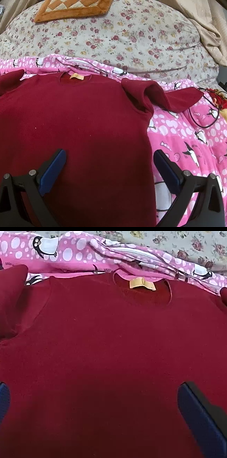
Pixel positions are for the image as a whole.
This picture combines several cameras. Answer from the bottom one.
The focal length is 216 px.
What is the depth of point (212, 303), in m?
0.335
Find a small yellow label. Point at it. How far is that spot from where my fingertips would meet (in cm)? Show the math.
Where the fingertips would meet: pixel (93, 378), depth ~ 13.1 cm
Small yellow label: pixel (142, 284), depth ~ 36.3 cm
Forward = object depth - fingertip depth = 36.3 - 13.1 = 23.2 cm
Right of the fingertips ~ 8.4 cm
Down from the fingertips ~ -10.1 cm
Distance = sqrt(forward**2 + right**2 + down**2) = sqrt(23.2**2 + 8.4**2 + (-10.1)**2) = 26.7 cm
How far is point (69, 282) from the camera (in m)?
0.349
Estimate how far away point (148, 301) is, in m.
0.329
